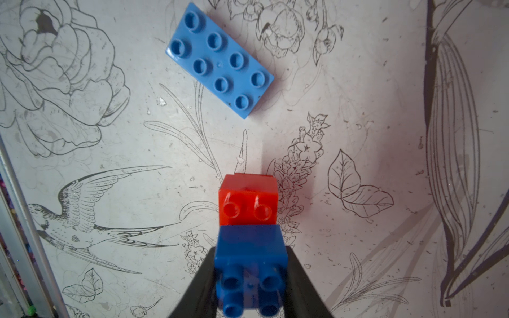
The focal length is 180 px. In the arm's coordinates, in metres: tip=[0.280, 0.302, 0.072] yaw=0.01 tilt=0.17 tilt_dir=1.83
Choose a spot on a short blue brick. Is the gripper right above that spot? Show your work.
Short blue brick: pixel (204, 50)
Going straight down, the gripper lands at: (251, 258)
Offset right in the image ≈ -0.031 m
Offset up in the image ≈ 0.102 m
Image right, in the arm's axes = (cos(yaw), sin(yaw)) = (cos(0.01), sin(0.01)) = (1.000, 0.010)
Image up, in the arm's axes = (-sin(yaw), cos(yaw)) = (-0.010, 1.000)
Move = offset right × image right + offset up × image up = -0.031 × (1.000, 0.010) + 0.102 × (-0.010, 1.000) = (-0.032, 0.102) m
New position = tip + move = (0.280, 0.302) + (-0.032, 0.102) = (0.248, 0.404) m
Distance to move = √((-0.032)² + 0.102²) = 0.107 m
Lined up (within 0.02 m)? 0.107 ≥ 0.02, so no
